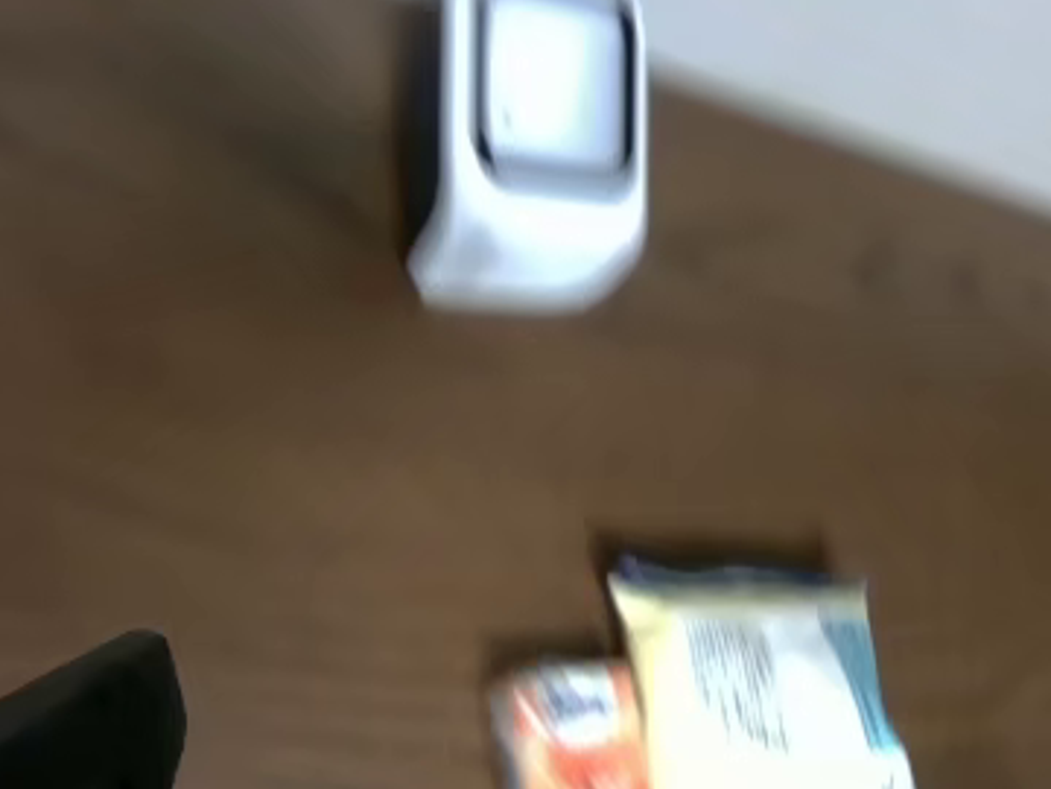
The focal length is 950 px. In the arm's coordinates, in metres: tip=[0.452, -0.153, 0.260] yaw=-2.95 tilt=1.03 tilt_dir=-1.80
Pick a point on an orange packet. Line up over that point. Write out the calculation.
Orange packet: at (567, 720)
Spot straight below the gripper: (157, 755)
Gap right in the picture ≈ 0.130 m
Gap up in the picture ≈ 0.015 m
Picture right, in the arm's axes = (cos(yaw), sin(yaw)) = (cos(-2.95), sin(-2.95)) = (-0.982, -0.190)
Picture up, in the arm's axes = (-sin(yaw), cos(yaw)) = (0.190, -0.982)
Move = gap right × picture right + gap up × picture up = 0.130 × (-0.982, -0.190) + 0.015 × (0.190, -0.982) = (-0.125, -0.039) m
New position = tip + move = (0.452, -0.153) + (-0.125, -0.039) = (0.327, -0.192) m
Distance to move = √((-0.125)² + (-0.039)²) = 0.131 m
Lined up to begin with (within 0.02 m)? 0.131 ≥ 0.02, so no
